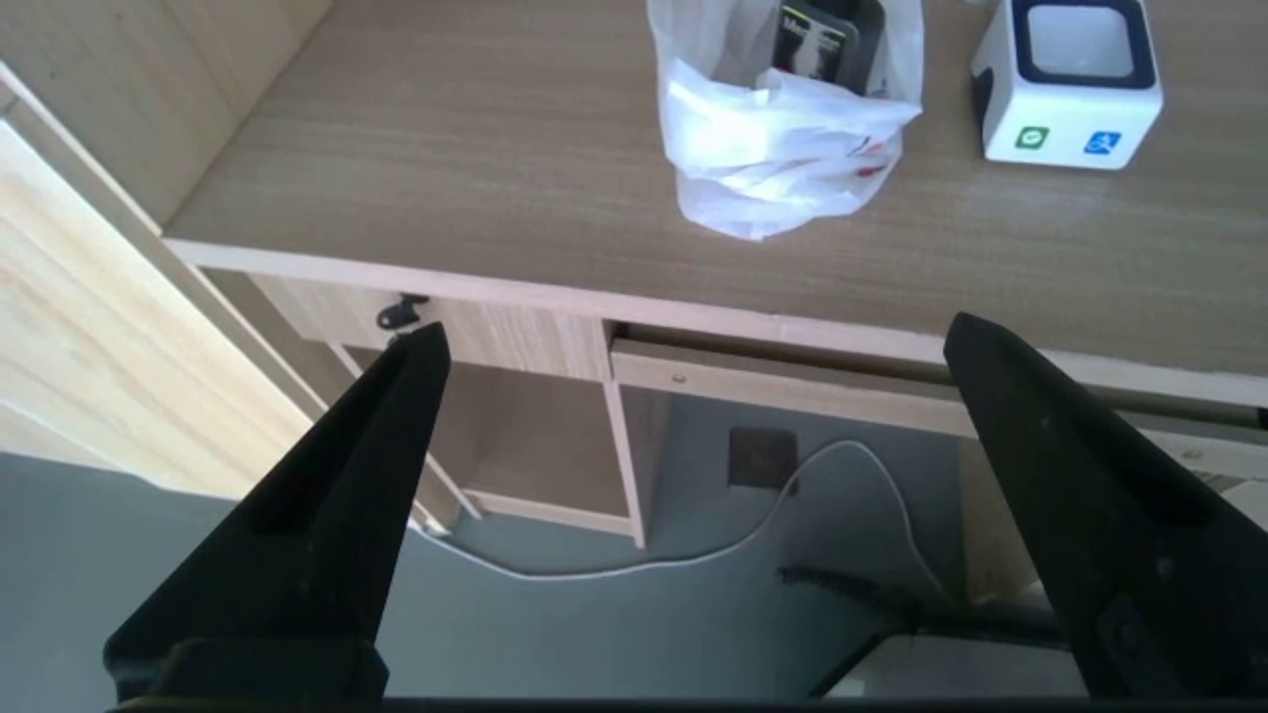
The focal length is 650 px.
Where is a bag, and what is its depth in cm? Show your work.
Pixel: (781, 145)
Endpoints: (660, 119), (910, 119)
Span in pixels = 910 - 660 = 250 px
Actual span ≈ 14.3 cm
Distance from the camera = focal length × actual span / span in pixels = 650 × 14.3 / 250 = 37.2 cm
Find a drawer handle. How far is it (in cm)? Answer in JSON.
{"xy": [403, 309], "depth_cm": 43.8}
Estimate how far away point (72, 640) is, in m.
0.929
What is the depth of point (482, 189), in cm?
43.7
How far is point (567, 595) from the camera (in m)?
0.916
